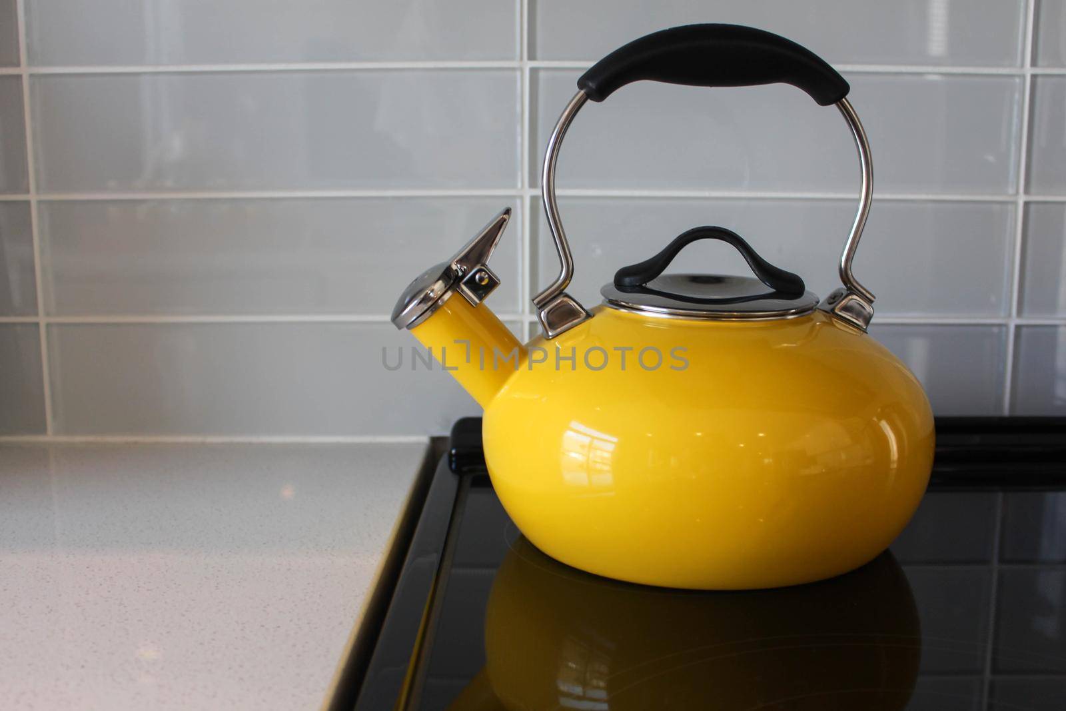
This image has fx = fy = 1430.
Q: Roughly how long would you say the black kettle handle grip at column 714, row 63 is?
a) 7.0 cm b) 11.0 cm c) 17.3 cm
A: b) 11.0 cm
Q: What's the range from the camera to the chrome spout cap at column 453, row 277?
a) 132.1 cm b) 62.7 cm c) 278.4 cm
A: b) 62.7 cm
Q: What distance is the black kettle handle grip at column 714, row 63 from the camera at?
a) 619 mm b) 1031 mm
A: a) 619 mm
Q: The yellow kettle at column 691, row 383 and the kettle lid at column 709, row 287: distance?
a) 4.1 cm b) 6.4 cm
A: b) 6.4 cm
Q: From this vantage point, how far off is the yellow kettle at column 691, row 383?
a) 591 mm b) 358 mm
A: a) 591 mm
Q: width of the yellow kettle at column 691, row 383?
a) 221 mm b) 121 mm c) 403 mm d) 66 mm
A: a) 221 mm
